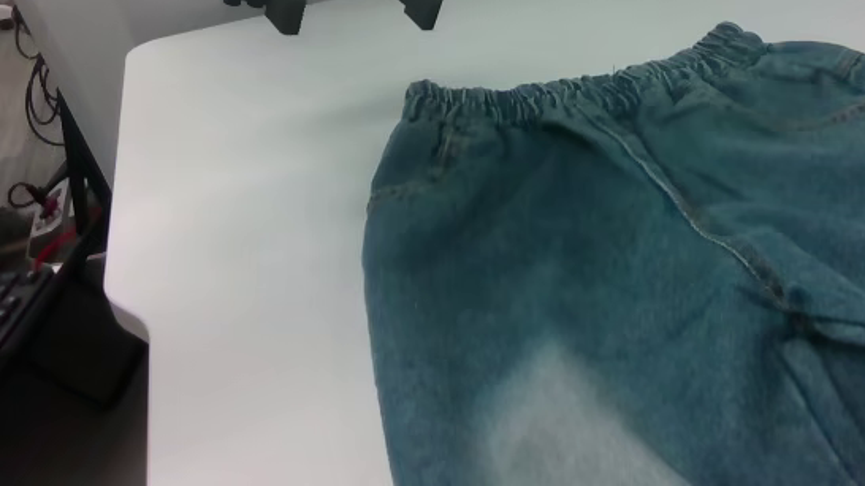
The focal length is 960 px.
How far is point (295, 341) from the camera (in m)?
0.458
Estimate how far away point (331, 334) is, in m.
0.457
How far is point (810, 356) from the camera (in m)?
0.383
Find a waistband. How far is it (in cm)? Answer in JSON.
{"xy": [726, 46], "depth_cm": 64.6}
